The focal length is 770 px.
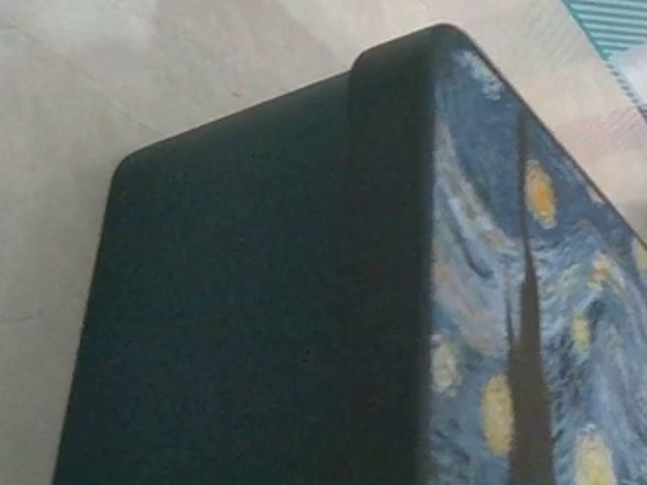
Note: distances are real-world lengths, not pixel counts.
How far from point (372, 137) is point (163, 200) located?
0.155ft

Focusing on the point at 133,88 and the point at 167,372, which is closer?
the point at 167,372

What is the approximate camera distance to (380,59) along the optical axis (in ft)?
0.41

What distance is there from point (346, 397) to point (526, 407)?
0.03m

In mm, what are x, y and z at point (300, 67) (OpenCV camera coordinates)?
(-6, -49, 218)

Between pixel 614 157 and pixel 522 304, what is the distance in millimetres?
391

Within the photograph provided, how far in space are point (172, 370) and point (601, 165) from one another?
378 mm

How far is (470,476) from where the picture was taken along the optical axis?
100 mm

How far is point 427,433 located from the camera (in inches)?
3.74

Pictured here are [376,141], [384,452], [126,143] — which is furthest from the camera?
[126,143]

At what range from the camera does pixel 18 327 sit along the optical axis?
0.14 meters

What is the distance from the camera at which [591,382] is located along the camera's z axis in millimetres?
141

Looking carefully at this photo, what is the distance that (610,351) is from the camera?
0.15m

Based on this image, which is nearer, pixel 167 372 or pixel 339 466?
pixel 339 466

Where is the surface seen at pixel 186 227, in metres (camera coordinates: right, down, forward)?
(-0.024, -0.003, 0.140)

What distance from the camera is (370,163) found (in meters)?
0.12

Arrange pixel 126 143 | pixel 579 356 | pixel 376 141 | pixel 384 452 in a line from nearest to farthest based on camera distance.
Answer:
1. pixel 384 452
2. pixel 376 141
3. pixel 579 356
4. pixel 126 143

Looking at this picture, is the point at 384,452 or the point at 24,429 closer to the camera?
the point at 384,452

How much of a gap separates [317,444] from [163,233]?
56 mm

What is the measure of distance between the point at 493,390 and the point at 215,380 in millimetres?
43

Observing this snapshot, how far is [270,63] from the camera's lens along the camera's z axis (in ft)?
0.68

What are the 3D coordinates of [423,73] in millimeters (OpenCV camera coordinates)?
(15, -26, 117)

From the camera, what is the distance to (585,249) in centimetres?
15.4
